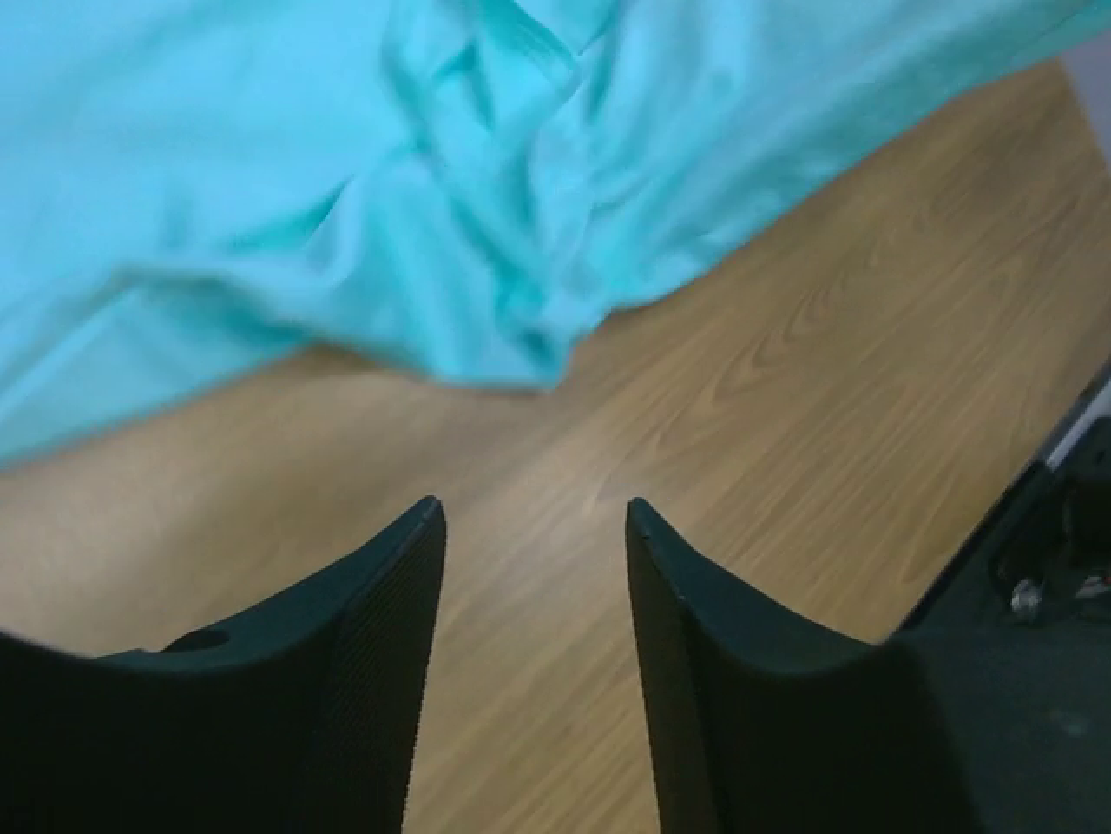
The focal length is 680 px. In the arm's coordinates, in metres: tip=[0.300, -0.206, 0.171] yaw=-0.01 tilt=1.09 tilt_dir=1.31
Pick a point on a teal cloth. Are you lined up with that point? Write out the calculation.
Teal cloth: at (429, 186)
Going straight down, the gripper lands at: (392, 521)
Error right in the image ≈ 0.008 m
Error up in the image ≈ 0.145 m
Image right, in the arm's axes = (cos(yaw), sin(yaw)) = (cos(-0.01), sin(-0.01)) = (1.000, -0.010)
Image up, in the arm's axes = (-sin(yaw), cos(yaw)) = (0.010, 1.000)
Move = error right * image right + error up * image up = 0.008 * (1.000, -0.010) + 0.145 * (0.010, 1.000) = (0.009, 0.145) m
New position = tip + move = (0.300, -0.206) + (0.009, 0.145) = (0.309, -0.061) m
Length of the move = sqrt(0.009^2 + 0.145^2) = 0.145 m
Lined up (within 0.02 m)? 0.145 >= 0.02, so no
